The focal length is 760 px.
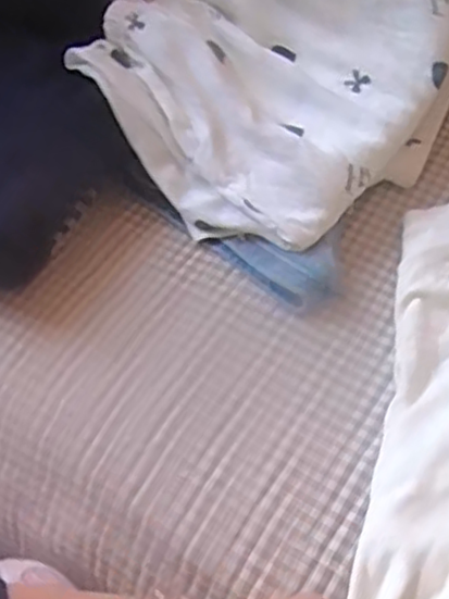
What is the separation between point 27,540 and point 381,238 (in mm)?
334

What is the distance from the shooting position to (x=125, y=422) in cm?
48.6

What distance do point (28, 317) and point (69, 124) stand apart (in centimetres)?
16.0

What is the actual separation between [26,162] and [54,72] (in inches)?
3.07

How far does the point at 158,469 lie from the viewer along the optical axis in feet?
1.537

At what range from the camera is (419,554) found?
38.4cm

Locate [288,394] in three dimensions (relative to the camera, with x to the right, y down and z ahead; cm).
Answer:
(4.1, 6.1, 49.0)

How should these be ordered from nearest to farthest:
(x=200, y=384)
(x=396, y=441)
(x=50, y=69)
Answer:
(x=396, y=441), (x=200, y=384), (x=50, y=69)

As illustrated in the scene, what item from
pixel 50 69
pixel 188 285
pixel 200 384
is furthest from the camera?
pixel 50 69

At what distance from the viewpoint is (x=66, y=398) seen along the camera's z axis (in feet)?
1.647

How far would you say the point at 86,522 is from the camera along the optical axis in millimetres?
489

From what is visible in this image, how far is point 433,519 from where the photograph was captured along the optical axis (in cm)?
39.4

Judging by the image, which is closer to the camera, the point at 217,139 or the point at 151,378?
the point at 151,378

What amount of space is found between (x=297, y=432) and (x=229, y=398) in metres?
0.049

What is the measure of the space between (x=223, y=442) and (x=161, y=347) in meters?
0.084

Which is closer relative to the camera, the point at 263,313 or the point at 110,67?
the point at 263,313

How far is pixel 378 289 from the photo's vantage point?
21.06 inches

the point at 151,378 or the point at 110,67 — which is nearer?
the point at 151,378

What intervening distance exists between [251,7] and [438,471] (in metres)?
0.394

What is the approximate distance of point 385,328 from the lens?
515 millimetres

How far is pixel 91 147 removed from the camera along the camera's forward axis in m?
0.598

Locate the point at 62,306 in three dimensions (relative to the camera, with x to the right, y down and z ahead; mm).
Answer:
(-118, 5, 550)

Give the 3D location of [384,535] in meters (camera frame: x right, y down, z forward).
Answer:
(0.083, 0.123, 0.395)
